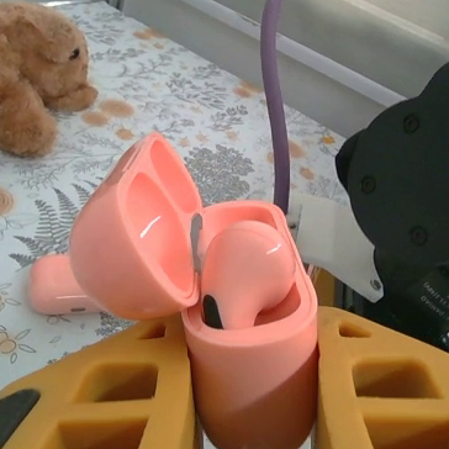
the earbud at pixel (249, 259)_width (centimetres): 1.4
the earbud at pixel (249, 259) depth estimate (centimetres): 7.3
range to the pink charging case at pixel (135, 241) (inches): 2.6
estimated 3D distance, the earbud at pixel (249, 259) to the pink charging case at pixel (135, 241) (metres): 0.018
